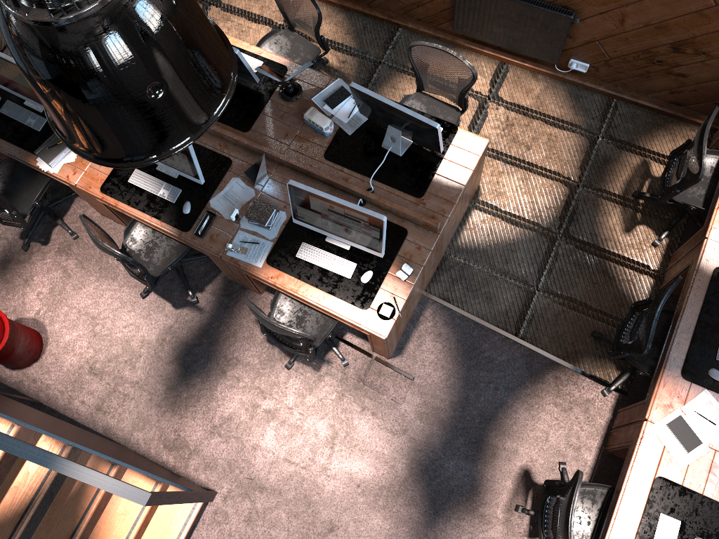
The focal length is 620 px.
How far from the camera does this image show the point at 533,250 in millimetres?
5194

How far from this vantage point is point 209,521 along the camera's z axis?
4676mm

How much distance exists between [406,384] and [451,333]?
21.8 inches

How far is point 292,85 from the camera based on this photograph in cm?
493

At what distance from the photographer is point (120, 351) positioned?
518 cm

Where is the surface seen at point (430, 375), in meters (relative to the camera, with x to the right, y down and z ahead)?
(0.56, 0.84, 4.91)

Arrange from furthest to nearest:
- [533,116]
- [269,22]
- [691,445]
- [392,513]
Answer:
[269,22] > [533,116] > [392,513] > [691,445]

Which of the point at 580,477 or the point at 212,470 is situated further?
the point at 212,470

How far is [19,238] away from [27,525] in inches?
105

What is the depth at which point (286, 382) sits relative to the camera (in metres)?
4.99

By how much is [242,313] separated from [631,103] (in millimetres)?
3895

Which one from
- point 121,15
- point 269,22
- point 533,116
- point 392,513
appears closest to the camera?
point 121,15

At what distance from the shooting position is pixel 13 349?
192 inches

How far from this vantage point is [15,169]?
17.5 feet

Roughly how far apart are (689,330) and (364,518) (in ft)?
8.64

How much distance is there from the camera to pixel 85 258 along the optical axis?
5494 millimetres

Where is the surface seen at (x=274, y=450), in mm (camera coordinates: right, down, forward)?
(-659, 1398, 4813)

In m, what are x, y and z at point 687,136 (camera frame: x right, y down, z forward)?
(2.86, -1.16, 5.43)

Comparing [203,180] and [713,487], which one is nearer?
[713,487]

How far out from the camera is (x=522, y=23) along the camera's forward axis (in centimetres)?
526

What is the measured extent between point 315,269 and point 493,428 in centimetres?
182

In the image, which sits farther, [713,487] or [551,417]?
[551,417]

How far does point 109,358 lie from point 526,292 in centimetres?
348
